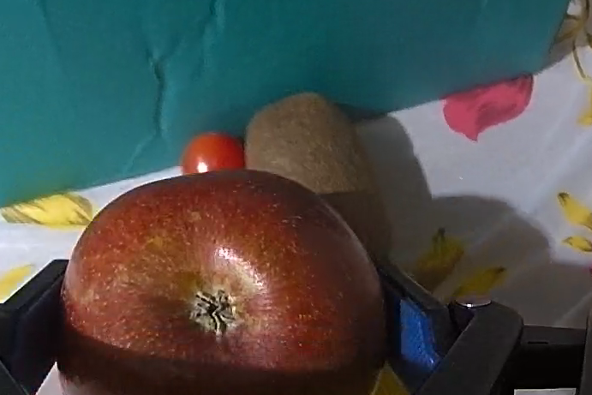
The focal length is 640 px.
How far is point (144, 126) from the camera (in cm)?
22.2
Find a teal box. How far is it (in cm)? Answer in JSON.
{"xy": [146, 11], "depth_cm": 18.1}
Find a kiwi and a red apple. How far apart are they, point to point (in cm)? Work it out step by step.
Kiwi: pixel (303, 139), depth ≈ 20.9 cm
Red apple: pixel (223, 305), depth ≈ 10.3 cm
Difference across the image ≈ 3.6 cm
Depth difference = 20.9 − 10.3 = 10.6 cm
Distance = √(difference across the image² + depth difference²) = √(3.6² + 10.6²) = 11.2 cm
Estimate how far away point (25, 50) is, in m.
0.179
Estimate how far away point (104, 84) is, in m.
0.199
